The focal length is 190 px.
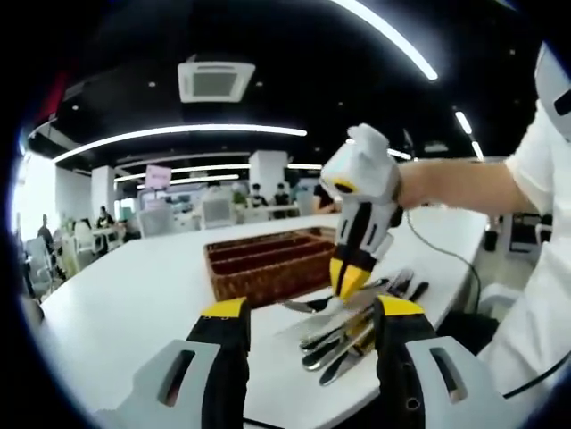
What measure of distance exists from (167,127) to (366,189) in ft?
12.619

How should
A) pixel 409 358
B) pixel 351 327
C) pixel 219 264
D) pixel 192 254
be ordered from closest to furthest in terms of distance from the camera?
pixel 409 358 < pixel 351 327 < pixel 219 264 < pixel 192 254

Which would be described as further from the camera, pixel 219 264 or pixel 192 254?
pixel 192 254

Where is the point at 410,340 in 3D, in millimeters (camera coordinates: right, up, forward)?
(47, -53, 60)

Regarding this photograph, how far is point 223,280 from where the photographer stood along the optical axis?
0.220 metres

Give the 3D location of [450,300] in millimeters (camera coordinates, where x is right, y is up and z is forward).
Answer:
(196, -108, 180)

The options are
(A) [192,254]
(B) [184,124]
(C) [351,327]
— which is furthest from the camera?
(B) [184,124]

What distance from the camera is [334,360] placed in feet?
0.439

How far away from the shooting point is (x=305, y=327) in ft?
0.624

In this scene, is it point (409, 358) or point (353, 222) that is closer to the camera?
point (409, 358)

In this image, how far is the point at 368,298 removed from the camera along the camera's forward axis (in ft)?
0.785

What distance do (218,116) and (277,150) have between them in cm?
180.8

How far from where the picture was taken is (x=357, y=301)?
0.769 feet

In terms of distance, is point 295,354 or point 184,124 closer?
point 295,354

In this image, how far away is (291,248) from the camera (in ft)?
1.203

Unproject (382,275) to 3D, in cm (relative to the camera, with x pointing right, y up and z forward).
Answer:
(13.8, -9.8, 30.4)

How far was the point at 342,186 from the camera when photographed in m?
0.201

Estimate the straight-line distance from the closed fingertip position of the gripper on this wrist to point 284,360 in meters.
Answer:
0.081

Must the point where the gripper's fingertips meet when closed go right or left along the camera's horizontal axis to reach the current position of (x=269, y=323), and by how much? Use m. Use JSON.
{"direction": "left", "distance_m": 0.039}

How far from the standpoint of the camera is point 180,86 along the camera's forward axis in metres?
1.555

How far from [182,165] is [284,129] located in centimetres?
285.8

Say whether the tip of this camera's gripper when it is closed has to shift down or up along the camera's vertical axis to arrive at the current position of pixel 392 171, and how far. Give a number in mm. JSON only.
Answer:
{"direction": "up", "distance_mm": 104}

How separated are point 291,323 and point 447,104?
3992 millimetres

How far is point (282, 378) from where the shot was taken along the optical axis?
0.379ft

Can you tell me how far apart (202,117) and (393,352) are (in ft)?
12.066

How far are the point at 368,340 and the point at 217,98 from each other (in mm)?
2921

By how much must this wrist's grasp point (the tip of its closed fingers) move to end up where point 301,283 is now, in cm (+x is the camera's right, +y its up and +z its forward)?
(-0.2, -4.8, 15.7)
